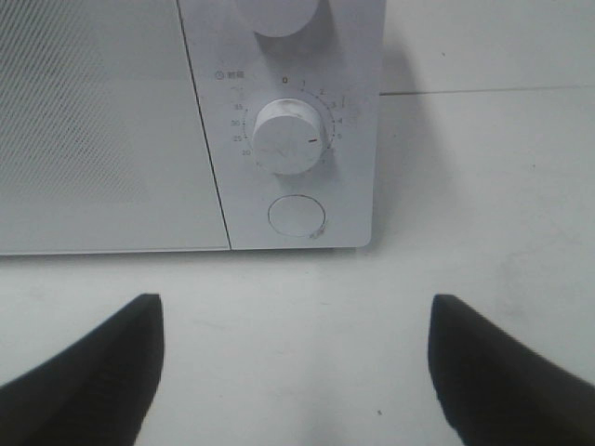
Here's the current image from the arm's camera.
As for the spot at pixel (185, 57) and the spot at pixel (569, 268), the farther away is the spot at pixel (569, 268).
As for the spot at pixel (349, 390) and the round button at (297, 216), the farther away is the round button at (297, 216).
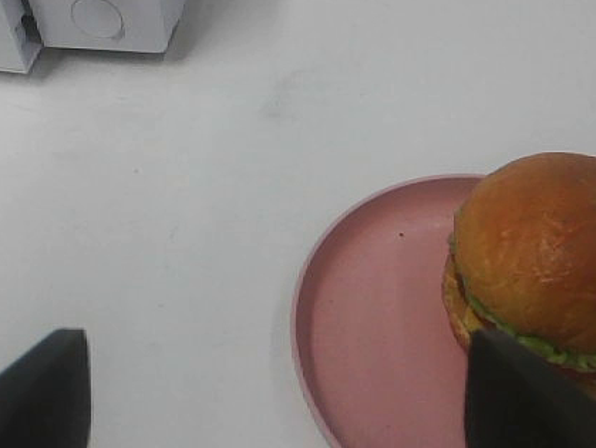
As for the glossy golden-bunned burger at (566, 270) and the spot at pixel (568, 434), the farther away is the glossy golden-bunned burger at (566, 270).
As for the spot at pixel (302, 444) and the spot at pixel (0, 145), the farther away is the spot at pixel (0, 145).
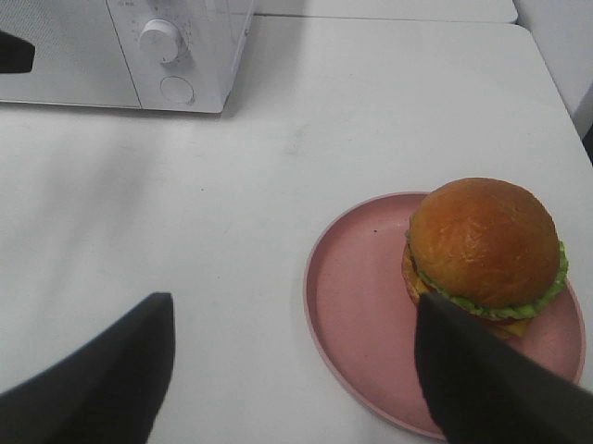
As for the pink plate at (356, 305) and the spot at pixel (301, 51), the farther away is the spot at pixel (301, 51).
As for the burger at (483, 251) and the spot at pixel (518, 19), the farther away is the spot at pixel (518, 19).
